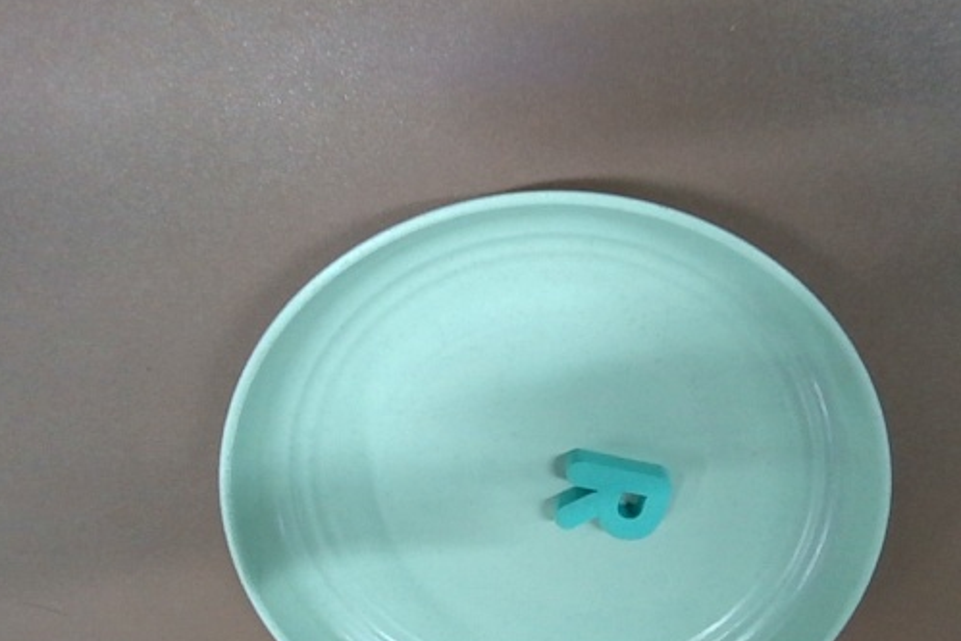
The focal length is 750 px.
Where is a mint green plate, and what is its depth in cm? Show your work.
Position in the image: (513, 330)
Edge pixels: (220, 479), (888, 479)
Span in the image = 888 - 220 = 668 px
Physical span ≈ 19.5 cm
Distance from the camera = focal length * physical span / span in the image = 750 * 19.5 / 668 = 21.9 cm
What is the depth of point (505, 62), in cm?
19.6
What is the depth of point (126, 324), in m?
0.224
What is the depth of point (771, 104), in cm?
20.1
